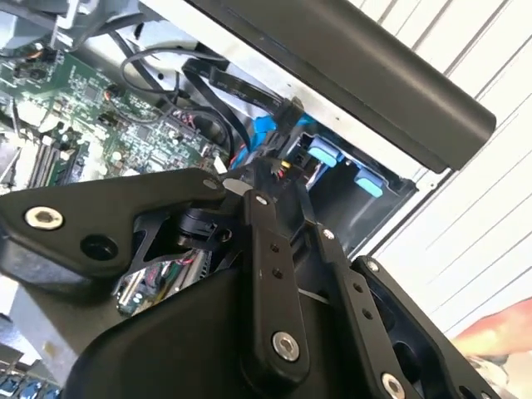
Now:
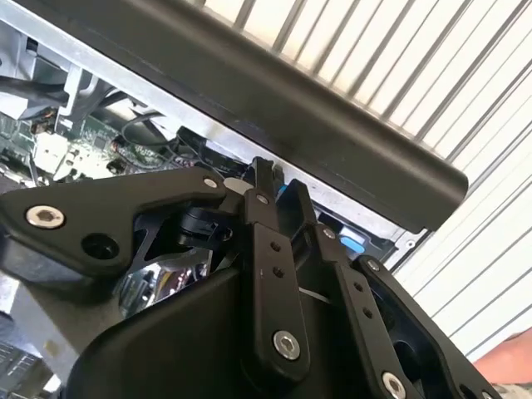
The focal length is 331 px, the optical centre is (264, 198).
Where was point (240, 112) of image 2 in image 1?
[265, 28]
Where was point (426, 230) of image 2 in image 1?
[450, 170]
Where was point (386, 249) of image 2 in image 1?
[404, 194]
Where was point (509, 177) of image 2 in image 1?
[510, 146]
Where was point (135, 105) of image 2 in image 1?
[137, 39]
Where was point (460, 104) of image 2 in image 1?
[469, 67]
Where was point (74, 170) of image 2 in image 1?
[61, 124]
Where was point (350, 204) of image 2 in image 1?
[373, 139]
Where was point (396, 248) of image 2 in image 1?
[417, 190]
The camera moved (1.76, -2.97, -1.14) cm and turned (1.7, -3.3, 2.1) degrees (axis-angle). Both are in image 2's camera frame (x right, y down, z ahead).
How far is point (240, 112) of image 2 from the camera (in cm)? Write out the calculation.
Match in image 1: (265, 28)
Lens distortion: small
With the camera's turn undone = (265, 28) rotated by (-1.7, 3.3, -2.1) degrees = (278, 40)
Shift in y = 40 - 112 = -72 px
Pixels from centre = 40 - 198 = -158 px
Depth = (focal length · move down - pixels from centre · move ahead) / shift = (331 · (-2.97) - (-158) · (-1.14)) / (-72) = (-983.07 - 180.12) / (-72) = -1163.19 / (-72) = 16.2 cm
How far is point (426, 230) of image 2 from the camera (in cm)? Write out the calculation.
Match in image 1: (450, 170)
Lens distortion: small
With the camera's turn undone = (450, 170) rotated by (-1.7, 3.3, -2.1) degrees = (474, 172)
Shift in y = 172 - 230 = -58 px
Pixels from centre = 172 - 198 = -26 px
Depth = (focal length · move down - pixels from centre · move ahead) / shift = (331 · (-2.97) - (-26) · (-1.14)) / (-58) = (-983.07 - 29.64) / (-58) = -1012.71 / (-58) = 17.5 cm
